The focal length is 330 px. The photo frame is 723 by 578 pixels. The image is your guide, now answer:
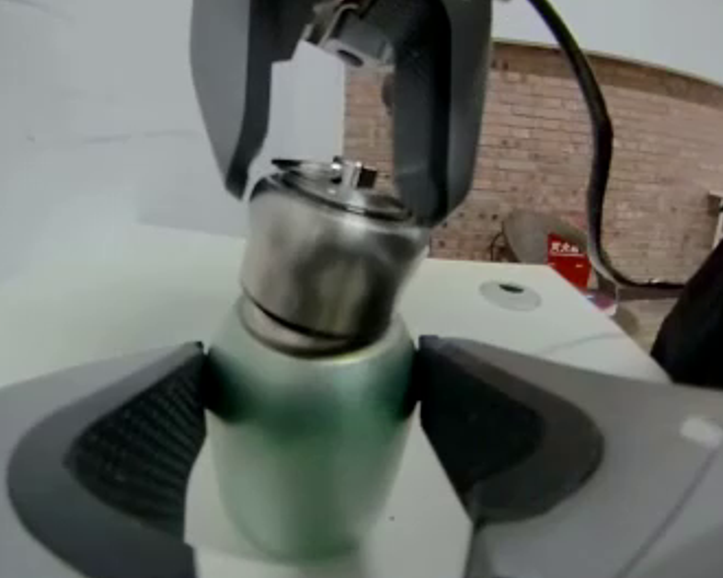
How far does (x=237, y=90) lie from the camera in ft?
0.245

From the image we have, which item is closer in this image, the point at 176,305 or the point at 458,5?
the point at 458,5

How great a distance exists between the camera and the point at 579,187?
1.483 metres

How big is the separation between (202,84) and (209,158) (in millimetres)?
646

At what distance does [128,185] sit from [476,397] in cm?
49.9

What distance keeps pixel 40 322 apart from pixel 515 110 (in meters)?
1.765

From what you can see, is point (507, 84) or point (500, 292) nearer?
point (500, 292)

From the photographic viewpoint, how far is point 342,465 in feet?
0.370

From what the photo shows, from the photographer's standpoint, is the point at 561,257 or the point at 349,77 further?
the point at 349,77

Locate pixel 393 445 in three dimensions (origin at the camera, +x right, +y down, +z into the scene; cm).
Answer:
(1.2, 5.7, 12.4)

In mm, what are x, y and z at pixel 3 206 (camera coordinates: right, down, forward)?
(-348, -54, 206)

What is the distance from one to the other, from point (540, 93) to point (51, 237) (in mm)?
1840

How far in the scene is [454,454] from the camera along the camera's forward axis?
115mm

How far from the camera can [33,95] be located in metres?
0.195

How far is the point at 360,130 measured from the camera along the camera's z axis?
149.8 cm

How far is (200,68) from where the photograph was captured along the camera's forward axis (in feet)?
0.236

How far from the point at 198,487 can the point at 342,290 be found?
5.39 inches

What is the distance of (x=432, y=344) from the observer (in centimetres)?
12.0

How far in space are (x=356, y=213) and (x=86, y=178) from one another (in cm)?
41.7

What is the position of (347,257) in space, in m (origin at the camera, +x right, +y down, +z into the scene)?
(-0.004, -0.008, 0.088)

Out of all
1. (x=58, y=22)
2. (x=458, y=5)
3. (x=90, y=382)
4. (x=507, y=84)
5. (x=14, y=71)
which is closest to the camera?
(x=90, y=382)

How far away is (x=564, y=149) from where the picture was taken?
4.688ft

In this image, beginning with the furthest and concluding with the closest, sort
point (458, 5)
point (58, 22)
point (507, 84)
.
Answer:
1. point (507, 84)
2. point (58, 22)
3. point (458, 5)
